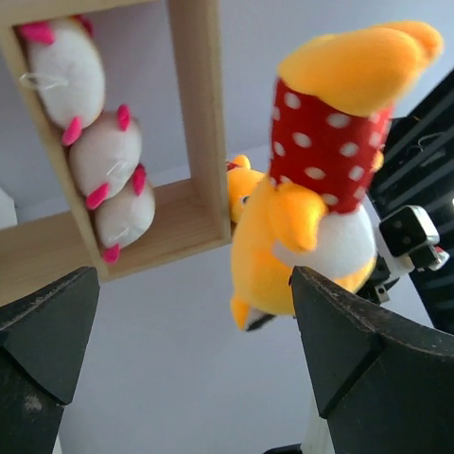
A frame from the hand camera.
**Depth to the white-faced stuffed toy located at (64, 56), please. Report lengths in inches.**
Around 14.7 inches.

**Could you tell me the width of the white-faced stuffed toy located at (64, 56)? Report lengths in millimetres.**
I'd say 72 millimetres.

